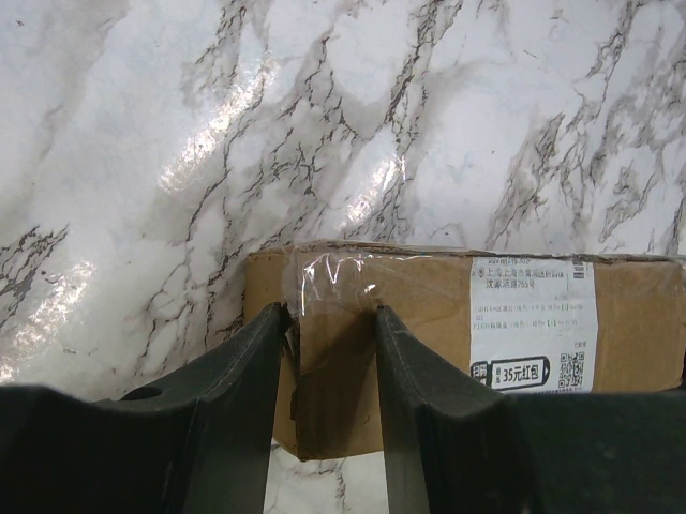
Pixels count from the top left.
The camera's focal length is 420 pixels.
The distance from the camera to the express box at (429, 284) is 16 centimetres.
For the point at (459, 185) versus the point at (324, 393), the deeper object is the point at (459, 185).
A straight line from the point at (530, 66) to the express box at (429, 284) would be 20 centimetres long.
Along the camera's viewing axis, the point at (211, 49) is 19 centimetres out.
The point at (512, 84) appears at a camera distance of 27 centimetres.
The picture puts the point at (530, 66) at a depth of 28 centimetres.
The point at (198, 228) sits 19 centimetres from the camera.
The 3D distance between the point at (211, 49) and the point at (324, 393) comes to 16 centimetres.
